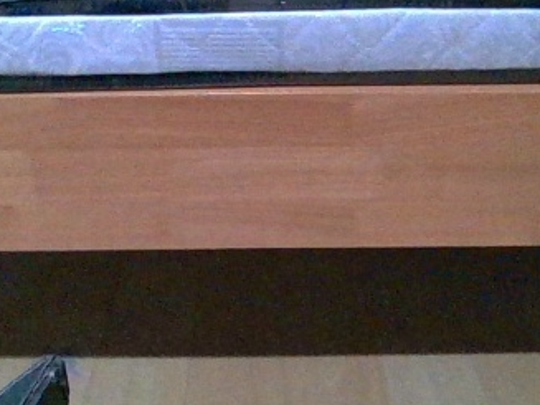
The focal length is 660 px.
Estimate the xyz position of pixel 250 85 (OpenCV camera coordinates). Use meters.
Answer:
(-0.019, -0.111, 0.628)

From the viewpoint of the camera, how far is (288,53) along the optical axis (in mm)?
616

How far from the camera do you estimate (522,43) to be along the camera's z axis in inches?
24.61

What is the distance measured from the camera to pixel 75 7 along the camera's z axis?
0.626m

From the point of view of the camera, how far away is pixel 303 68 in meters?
0.623

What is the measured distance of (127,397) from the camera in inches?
33.35

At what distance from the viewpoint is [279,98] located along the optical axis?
0.615 m

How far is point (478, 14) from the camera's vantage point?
61.2cm

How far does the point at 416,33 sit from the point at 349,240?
0.211 m

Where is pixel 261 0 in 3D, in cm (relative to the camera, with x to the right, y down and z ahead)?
(-0.8, -18.5, 61.4)

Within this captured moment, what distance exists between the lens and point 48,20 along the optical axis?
0.610 metres

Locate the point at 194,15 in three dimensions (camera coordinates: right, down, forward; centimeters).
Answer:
(-7.0, -17.1, 60.9)

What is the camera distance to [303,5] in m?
0.612
